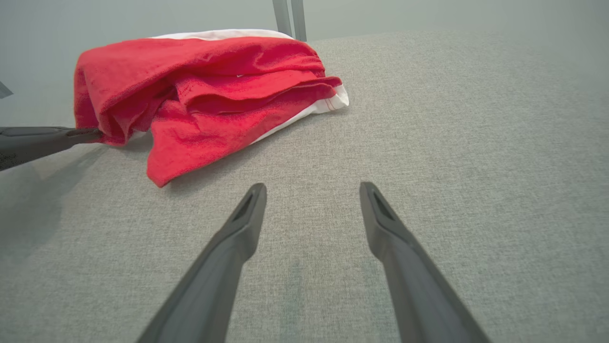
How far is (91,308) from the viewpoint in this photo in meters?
0.155

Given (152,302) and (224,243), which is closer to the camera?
(224,243)

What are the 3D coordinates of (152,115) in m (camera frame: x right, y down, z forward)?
(-0.132, -0.048, 0.201)

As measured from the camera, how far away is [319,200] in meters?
0.181

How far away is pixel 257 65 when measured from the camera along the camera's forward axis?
205 millimetres

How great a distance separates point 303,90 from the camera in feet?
0.719

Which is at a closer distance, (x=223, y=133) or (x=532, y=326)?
(x=532, y=326)

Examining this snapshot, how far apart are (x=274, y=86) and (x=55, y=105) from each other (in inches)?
14.84

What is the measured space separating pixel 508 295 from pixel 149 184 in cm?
27.7

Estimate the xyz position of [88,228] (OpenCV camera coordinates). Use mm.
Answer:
(-179, 48, 188)

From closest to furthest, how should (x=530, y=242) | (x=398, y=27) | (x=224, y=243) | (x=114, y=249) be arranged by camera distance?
(x=224, y=243), (x=530, y=242), (x=114, y=249), (x=398, y=27)

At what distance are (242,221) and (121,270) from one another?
14.8 cm

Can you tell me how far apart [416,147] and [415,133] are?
0.018m

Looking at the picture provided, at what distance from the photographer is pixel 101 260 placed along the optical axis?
172 millimetres

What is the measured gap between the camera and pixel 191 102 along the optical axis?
0.182 meters

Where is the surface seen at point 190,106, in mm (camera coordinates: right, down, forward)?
(-91, -51, 186)

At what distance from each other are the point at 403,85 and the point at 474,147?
0.105 meters

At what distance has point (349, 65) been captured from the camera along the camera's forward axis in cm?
30.3

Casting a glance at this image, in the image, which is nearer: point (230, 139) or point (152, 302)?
point (152, 302)

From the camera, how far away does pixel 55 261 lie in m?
0.176

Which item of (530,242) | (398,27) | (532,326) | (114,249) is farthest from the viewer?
(398,27)

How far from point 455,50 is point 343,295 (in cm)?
33.8

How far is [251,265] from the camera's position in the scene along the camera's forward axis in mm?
159
